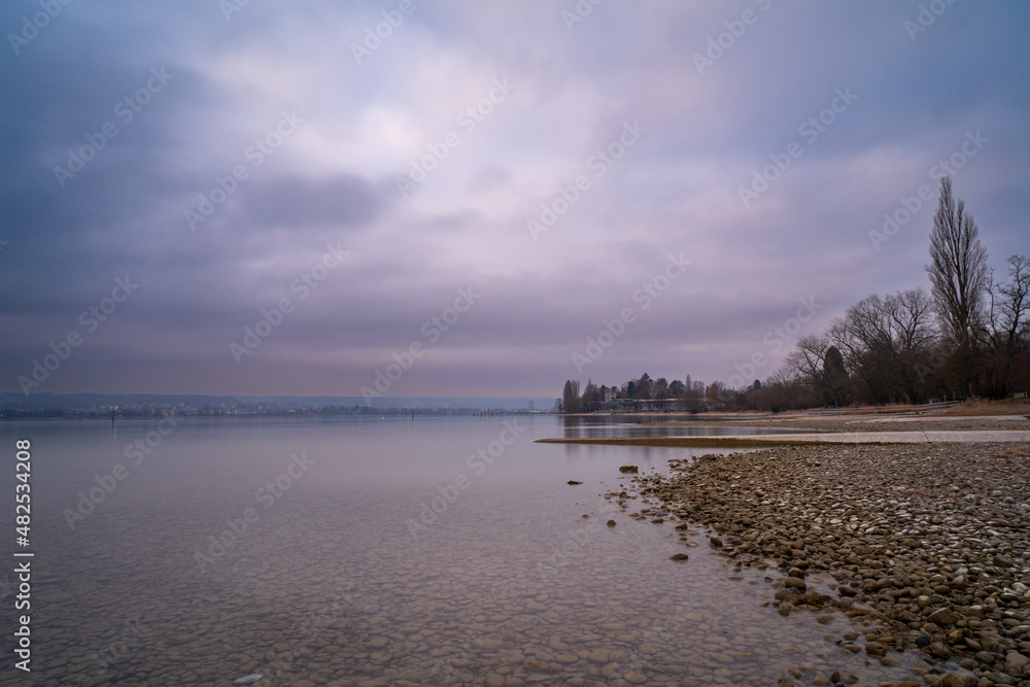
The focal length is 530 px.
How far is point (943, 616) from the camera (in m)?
5.84
